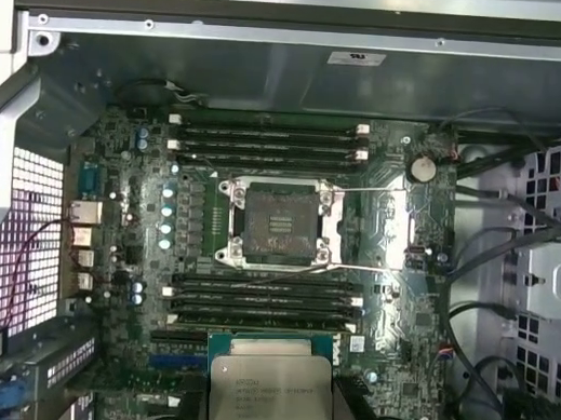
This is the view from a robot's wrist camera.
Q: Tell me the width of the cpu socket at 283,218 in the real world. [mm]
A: 86
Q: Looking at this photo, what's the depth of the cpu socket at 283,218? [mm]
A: 349
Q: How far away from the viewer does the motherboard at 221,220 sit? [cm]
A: 35.1
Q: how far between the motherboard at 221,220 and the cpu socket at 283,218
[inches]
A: 2.0
